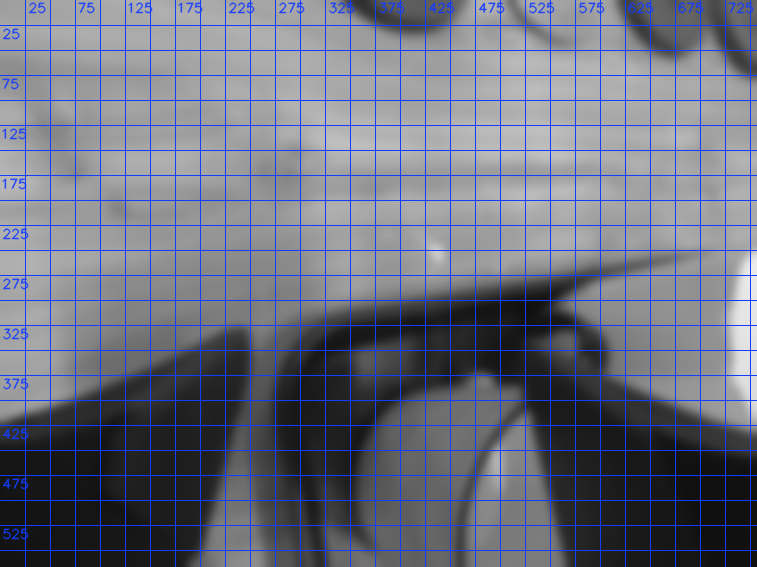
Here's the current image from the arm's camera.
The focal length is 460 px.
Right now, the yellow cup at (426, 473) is 4.4 cm from the gripper tips.
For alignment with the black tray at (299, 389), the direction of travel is left.
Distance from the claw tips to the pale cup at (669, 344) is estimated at 10.8 cm.
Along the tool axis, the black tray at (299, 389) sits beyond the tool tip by 1.0 cm.
